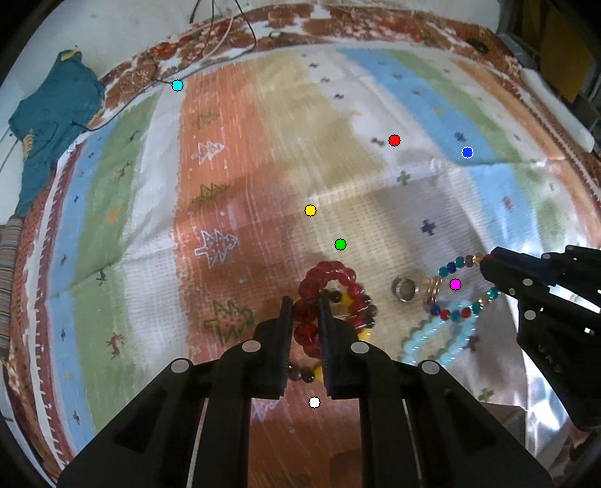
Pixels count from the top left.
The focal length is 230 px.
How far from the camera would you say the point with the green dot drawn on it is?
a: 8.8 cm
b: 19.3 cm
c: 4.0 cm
b
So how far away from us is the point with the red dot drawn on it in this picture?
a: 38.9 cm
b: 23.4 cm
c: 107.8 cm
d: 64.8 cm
b
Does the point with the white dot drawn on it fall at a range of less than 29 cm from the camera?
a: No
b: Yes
b
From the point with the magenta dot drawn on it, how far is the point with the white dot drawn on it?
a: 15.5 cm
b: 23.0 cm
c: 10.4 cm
a
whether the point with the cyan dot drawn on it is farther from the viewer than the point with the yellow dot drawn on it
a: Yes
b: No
a
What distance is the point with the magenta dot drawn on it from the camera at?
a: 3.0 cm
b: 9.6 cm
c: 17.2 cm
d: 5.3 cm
c
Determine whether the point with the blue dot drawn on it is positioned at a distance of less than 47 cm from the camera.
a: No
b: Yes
b
